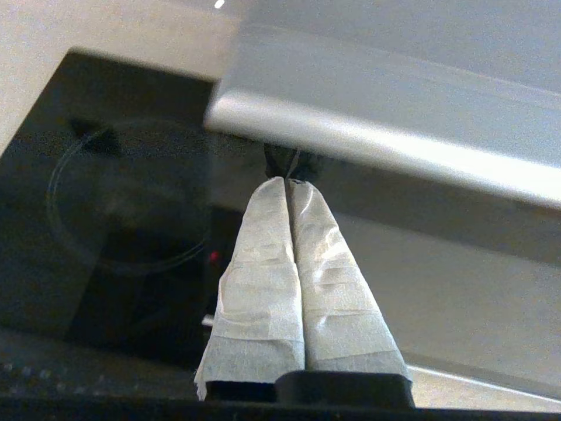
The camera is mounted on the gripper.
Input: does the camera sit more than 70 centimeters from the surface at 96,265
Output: No
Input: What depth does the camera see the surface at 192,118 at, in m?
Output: 0.395
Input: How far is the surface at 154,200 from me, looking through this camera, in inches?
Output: 13.1
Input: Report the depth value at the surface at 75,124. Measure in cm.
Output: 37.1
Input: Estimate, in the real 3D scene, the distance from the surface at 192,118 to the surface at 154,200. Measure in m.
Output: 0.111
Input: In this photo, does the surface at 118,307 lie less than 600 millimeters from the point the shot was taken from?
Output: Yes
